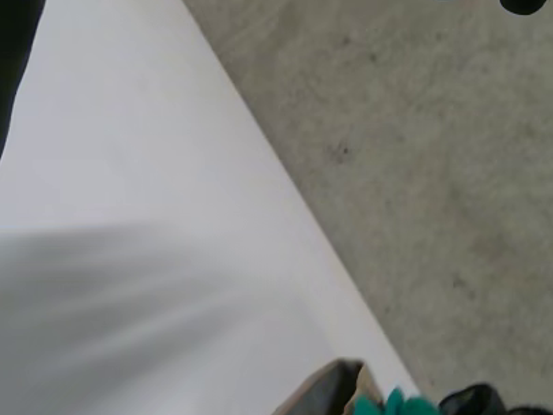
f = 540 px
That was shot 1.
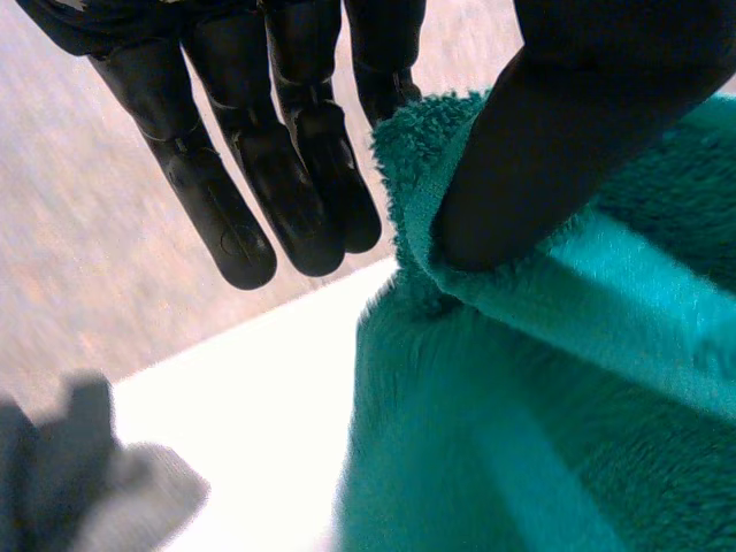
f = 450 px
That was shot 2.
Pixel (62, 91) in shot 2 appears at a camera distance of 498 mm.
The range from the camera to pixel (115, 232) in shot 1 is 313 mm.
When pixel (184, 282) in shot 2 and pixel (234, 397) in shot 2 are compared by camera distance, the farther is pixel (184, 282) in shot 2.
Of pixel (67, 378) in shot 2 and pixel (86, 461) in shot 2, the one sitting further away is pixel (67, 378) in shot 2.
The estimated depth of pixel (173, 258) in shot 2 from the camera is 567 mm.
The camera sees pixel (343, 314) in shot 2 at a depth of 516 mm.
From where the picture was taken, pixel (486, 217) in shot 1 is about 602 mm away.
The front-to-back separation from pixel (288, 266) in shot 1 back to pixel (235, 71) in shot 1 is 202 mm.
